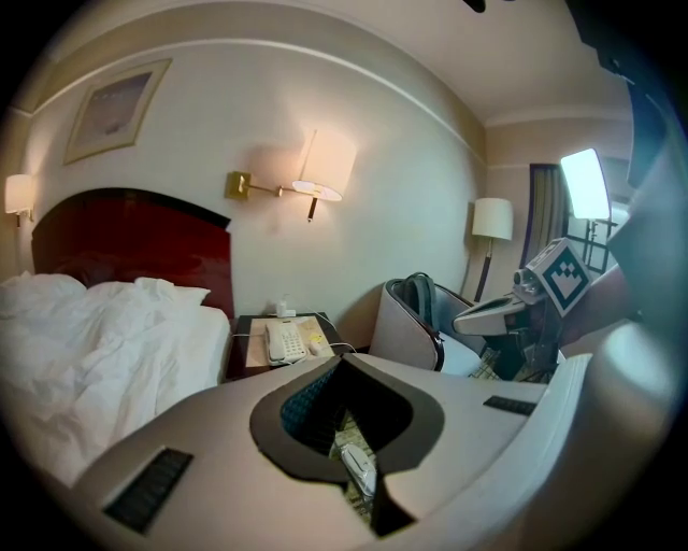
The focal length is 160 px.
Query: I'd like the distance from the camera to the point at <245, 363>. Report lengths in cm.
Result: 52.2 centimetres
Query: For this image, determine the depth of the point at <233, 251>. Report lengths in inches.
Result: 29.1 inches
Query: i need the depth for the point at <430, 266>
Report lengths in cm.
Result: 137.9 centimetres
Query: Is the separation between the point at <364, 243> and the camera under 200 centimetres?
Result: Yes
